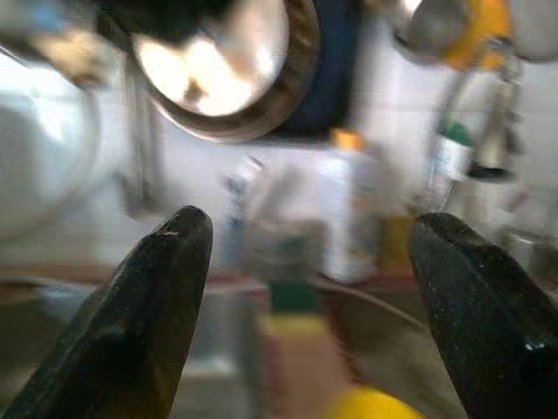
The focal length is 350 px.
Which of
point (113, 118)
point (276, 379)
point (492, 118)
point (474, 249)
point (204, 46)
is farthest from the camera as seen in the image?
point (113, 118)

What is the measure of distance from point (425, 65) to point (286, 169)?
293mm

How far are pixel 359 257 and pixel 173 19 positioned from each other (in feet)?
1.44

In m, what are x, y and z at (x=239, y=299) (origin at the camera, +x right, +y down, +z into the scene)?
(-0.059, 0.141, 0.518)

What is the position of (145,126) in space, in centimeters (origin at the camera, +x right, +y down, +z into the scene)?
(-21.6, -12.6, 56.5)

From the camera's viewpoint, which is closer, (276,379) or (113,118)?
(276,379)

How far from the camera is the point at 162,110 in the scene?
55.8cm

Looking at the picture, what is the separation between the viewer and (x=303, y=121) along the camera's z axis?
0.55 m

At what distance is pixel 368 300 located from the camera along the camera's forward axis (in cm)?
53.4

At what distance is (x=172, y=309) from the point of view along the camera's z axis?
0.220ft

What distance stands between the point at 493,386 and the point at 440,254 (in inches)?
1.14

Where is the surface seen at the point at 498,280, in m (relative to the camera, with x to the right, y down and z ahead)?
(0.041, 0.014, 0.066)

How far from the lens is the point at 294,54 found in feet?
1.61

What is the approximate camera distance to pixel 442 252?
0.08 metres

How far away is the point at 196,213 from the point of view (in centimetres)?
9.3

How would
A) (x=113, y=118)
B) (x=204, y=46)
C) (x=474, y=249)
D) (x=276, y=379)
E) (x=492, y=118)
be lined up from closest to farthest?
(x=474, y=249) → (x=276, y=379) → (x=492, y=118) → (x=204, y=46) → (x=113, y=118)

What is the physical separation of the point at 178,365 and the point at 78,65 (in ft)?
1.30

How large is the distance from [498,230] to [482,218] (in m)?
0.03

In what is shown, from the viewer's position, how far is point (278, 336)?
0.39 m

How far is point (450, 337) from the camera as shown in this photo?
0.08 meters

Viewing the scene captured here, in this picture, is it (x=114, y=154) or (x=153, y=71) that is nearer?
(x=153, y=71)

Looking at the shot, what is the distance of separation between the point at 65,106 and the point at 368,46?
1.632 ft

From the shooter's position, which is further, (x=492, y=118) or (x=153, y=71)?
(x=153, y=71)
